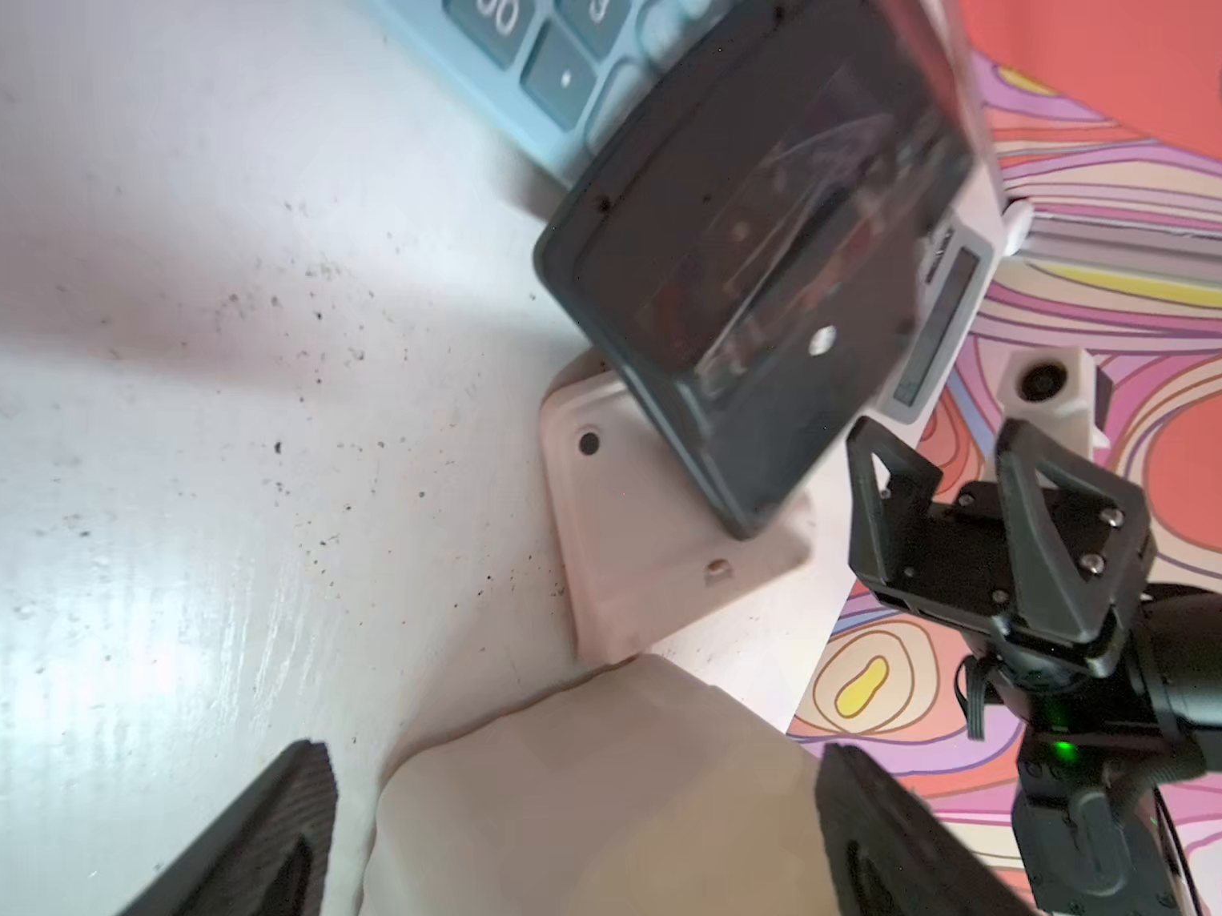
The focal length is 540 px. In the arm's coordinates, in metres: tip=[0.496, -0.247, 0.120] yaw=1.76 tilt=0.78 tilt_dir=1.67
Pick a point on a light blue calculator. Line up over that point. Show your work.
Light blue calculator: at (554, 65)
Where the gripper would land: (364, 528)
Gap right in the image ≈ 0.062 m
Gap up in the image ≈ 0.105 m
Image right, in the arm's axes = (cos(yaw), sin(yaw)) = (cos(1.76), sin(1.76)) = (-0.188, 0.982)
Image up, in the arm's axes = (-sin(yaw), cos(yaw)) = (-0.982, -0.188)
Move = gap right × image right + gap up × image up = 0.062 × (-0.188, 0.982) + 0.105 × (-0.982, -0.188) = (-0.115, 0.041) m
Target = tip + move = (0.496, -0.247) + (-0.115, 0.041) = (0.381, -0.206) m
Length of the move = √((-0.115)² + 0.041²) = 0.122 m
Lined up to begin with (within 0.02 m)? 0.122 ≥ 0.02, so no
